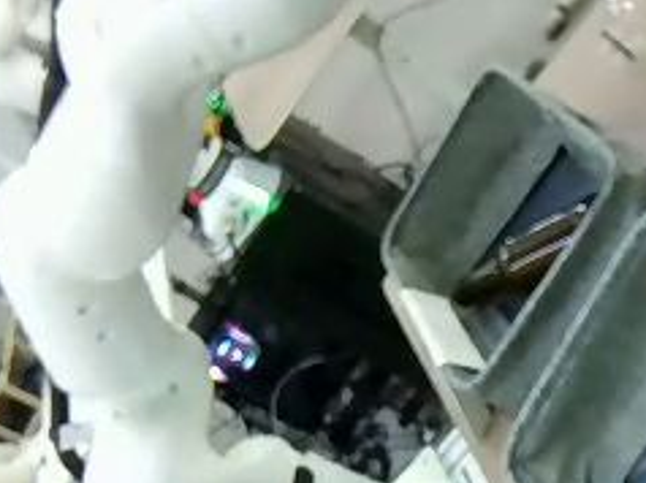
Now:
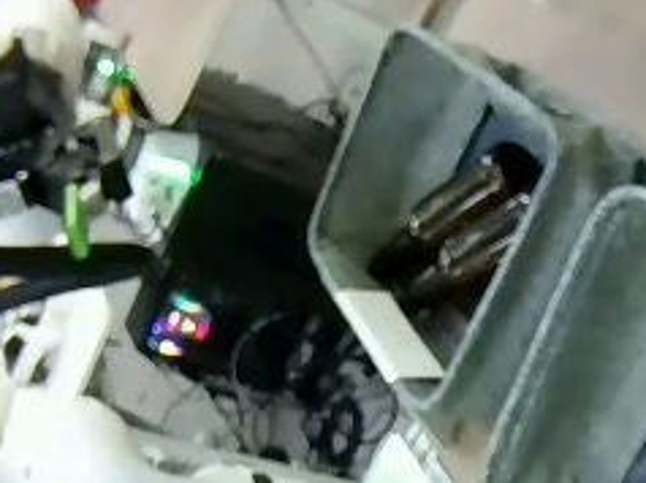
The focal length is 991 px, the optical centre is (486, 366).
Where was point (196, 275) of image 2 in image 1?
[253, 307]
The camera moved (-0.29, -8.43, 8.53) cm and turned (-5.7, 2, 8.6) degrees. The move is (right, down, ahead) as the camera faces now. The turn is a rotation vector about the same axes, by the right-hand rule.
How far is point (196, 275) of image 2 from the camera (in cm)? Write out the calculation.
Same point in image 1: (253, 307)
Lens distortion: too large to triangulate
Estimated depth ~ 209.7 cm
